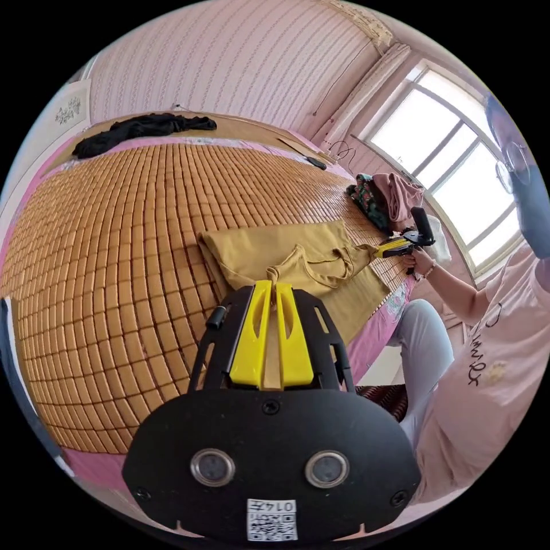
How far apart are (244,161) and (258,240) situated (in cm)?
50.2

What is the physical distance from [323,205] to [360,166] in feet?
6.059

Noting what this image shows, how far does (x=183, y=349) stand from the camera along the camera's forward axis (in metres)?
0.210

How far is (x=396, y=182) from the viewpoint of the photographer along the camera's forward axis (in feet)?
2.079

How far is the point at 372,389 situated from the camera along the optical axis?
0.547 metres

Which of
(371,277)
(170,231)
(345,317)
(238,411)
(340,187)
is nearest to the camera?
(238,411)

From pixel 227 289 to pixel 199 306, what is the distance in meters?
0.059

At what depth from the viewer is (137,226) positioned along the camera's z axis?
0.859 ft

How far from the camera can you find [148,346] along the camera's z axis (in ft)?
0.611

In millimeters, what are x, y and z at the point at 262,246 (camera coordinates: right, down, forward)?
(-35, -79, 367)

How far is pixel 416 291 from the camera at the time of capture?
166.3cm

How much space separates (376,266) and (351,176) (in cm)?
133.2

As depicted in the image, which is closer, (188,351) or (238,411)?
(238,411)

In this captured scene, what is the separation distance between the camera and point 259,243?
1.209 feet

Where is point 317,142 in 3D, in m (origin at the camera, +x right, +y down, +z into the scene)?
(0.584, -1.996, 1.786)

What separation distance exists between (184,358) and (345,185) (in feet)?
4.408

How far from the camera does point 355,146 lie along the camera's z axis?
64.41 inches

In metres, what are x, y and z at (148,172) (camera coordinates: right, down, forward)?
(-0.414, -0.349, 0.348)

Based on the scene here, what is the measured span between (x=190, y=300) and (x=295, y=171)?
0.834 meters

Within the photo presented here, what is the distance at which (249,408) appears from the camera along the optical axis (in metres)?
0.045

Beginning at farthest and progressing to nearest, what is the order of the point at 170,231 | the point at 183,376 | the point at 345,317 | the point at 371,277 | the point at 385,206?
the point at 385,206 > the point at 371,277 > the point at 345,317 > the point at 170,231 > the point at 183,376

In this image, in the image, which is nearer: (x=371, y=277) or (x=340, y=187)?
(x=371, y=277)

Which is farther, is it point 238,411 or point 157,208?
point 157,208
